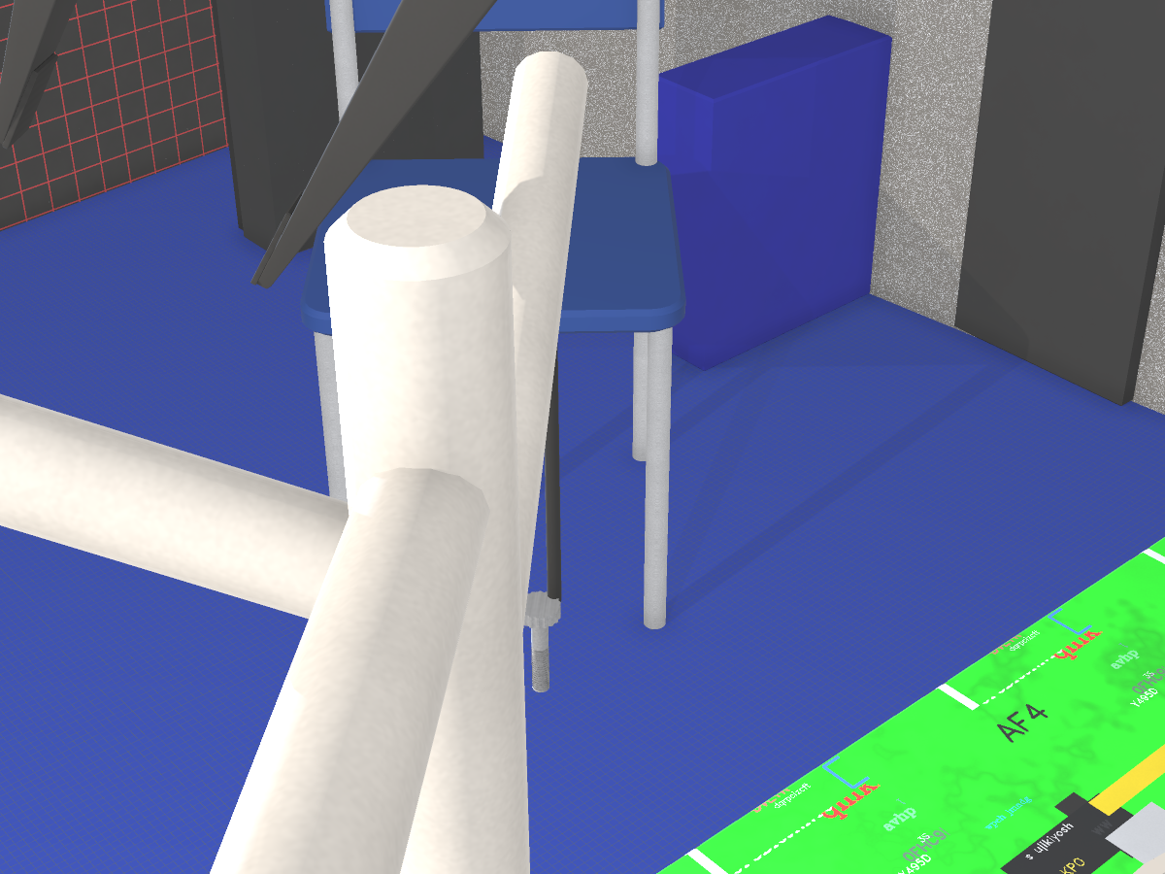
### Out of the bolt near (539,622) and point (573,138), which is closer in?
Point (573,138) is closer.

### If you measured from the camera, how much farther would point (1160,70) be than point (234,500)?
It's 7.7ft deeper.

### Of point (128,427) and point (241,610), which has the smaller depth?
Point (241,610) is nearer the lens.

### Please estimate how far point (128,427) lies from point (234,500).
Roughly 8.7ft.

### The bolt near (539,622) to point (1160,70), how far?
7.9ft

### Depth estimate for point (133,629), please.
It's roughly 7.7ft from the lens.

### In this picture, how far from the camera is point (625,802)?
About 6.9ft from the camera.

